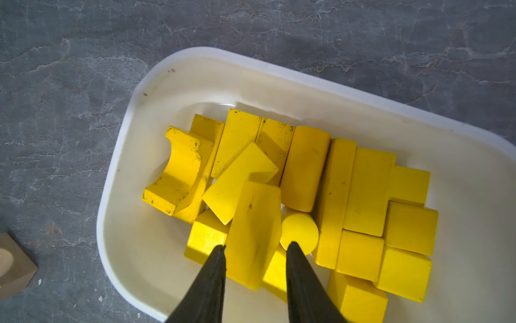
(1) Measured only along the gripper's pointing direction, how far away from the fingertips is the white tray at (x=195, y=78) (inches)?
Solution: About 3.4 inches
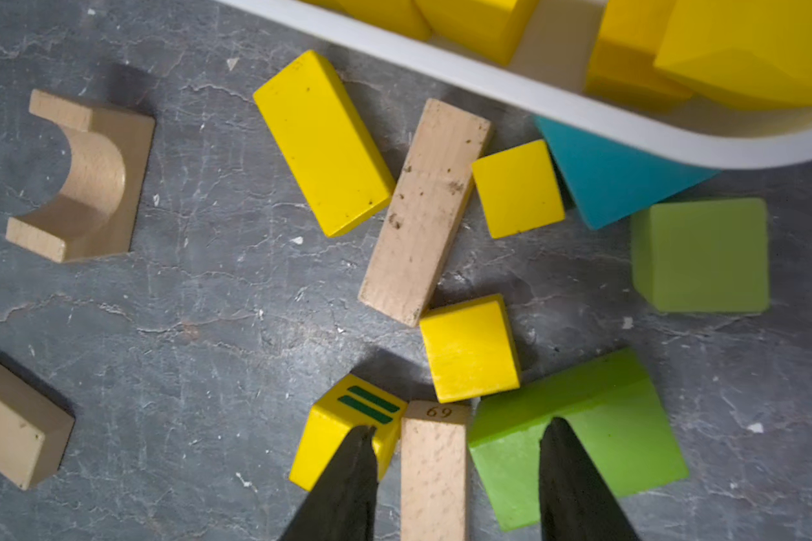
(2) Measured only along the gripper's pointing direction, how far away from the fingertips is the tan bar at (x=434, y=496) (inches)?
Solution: About 1.5 inches
